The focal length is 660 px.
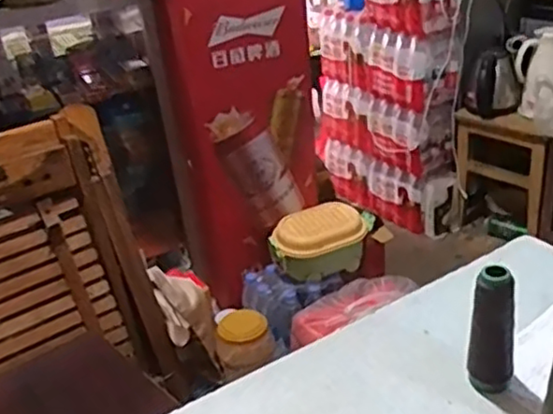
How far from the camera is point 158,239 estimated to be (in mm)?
1872

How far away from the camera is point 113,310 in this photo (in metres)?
1.386

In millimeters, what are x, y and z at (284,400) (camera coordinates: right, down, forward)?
(8, 167, 564)

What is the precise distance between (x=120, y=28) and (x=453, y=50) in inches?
40.32

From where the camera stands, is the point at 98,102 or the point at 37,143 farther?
the point at 98,102

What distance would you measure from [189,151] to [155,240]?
0.312 metres

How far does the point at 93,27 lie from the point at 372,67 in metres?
0.882

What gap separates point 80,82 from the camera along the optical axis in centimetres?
190.2

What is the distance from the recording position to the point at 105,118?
6.039ft

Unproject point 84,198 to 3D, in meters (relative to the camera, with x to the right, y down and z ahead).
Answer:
(-0.383, -0.015, 1.365)

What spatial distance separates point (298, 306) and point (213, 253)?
28.1 cm

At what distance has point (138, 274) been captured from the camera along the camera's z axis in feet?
4.638

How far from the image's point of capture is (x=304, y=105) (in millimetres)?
1659

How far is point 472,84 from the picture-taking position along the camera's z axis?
6.889 ft

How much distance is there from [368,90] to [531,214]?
2.170 feet

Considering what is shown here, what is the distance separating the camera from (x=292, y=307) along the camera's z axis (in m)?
1.613

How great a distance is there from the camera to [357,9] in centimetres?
232.1

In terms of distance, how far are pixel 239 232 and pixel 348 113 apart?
824 mm

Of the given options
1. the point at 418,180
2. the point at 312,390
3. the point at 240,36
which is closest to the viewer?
the point at 312,390

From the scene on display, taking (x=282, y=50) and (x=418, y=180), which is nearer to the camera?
(x=282, y=50)

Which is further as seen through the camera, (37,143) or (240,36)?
(240,36)

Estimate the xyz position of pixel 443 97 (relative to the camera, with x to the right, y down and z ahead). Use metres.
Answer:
(0.520, -0.337, 2.040)

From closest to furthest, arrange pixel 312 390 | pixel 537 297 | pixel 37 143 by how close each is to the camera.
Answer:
pixel 312 390, pixel 537 297, pixel 37 143
